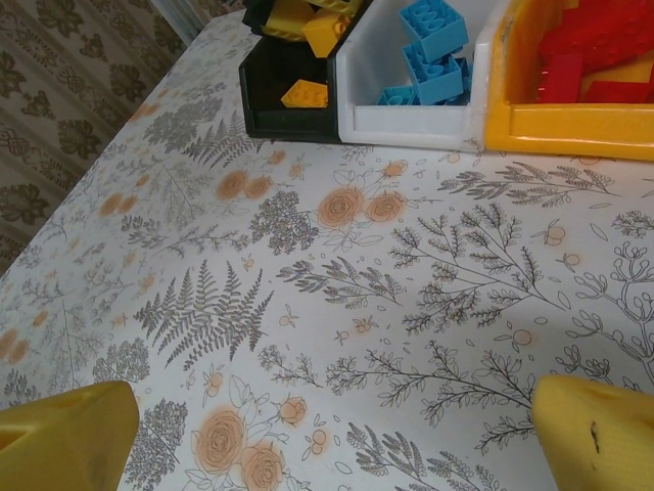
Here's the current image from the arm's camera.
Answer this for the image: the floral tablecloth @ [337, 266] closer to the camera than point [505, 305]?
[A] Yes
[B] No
[B]
